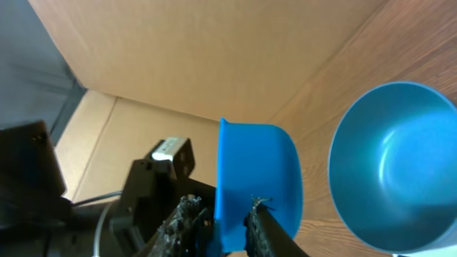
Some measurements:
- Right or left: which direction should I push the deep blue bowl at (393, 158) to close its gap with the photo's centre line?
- left
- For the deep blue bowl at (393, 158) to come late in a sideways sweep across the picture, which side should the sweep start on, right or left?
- left
